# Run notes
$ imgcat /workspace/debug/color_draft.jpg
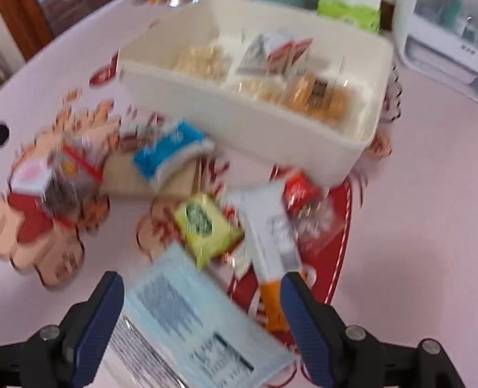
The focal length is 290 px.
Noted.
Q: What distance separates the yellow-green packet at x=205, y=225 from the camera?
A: Approximately 241 millimetres.
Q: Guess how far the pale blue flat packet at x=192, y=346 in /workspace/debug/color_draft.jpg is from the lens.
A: About 190 millimetres.
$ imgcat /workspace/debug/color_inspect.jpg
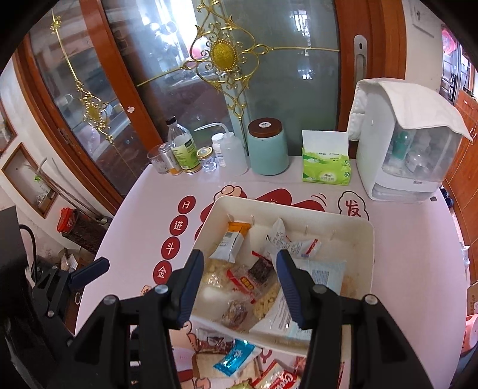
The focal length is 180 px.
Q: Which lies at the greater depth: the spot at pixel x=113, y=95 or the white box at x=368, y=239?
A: I'd go with the spot at pixel x=113, y=95.
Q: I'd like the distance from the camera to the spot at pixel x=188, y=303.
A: I'd estimate 81 millimetres.
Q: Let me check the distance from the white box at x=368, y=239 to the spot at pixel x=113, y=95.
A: 890 millimetres
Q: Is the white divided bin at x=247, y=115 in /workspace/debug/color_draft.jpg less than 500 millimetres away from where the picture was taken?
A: Yes.
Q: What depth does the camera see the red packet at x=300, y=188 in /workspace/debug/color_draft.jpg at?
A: Looks like 256 millimetres.
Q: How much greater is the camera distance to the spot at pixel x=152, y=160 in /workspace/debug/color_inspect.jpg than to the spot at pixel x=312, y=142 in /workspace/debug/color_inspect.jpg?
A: Roughly 148 millimetres farther from the camera.
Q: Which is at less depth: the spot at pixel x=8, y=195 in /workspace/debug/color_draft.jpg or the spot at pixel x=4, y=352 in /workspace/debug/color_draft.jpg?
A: That's the spot at pixel x=4, y=352 in /workspace/debug/color_draft.jpg.
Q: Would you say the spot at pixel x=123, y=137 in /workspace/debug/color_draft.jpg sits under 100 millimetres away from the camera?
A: No.
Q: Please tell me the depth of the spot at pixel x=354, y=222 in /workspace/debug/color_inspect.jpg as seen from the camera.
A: Depth: 281 millimetres.
